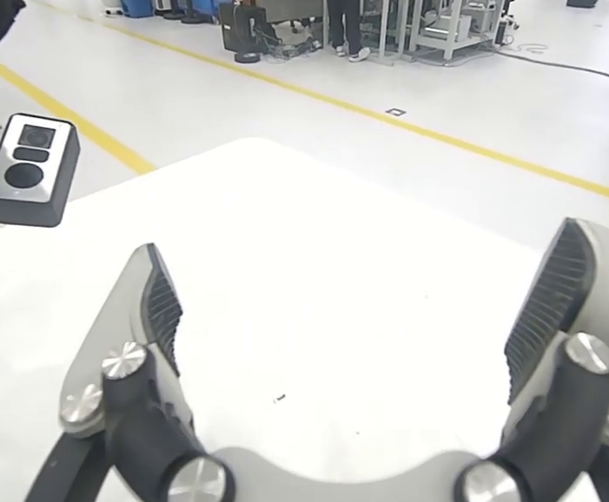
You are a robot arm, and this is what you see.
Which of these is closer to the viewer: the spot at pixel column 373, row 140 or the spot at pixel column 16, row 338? The spot at pixel column 16, row 338.
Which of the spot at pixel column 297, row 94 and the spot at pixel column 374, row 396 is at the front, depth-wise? The spot at pixel column 374, row 396.
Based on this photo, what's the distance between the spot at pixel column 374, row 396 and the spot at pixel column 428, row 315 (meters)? Roughly 0.123 m.
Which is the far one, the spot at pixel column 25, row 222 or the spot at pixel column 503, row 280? The spot at pixel column 503, row 280.
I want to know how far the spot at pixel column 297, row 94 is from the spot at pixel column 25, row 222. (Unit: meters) Roughly 3.023 m.
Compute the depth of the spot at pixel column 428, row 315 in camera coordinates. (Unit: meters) Roughly 0.449 m.
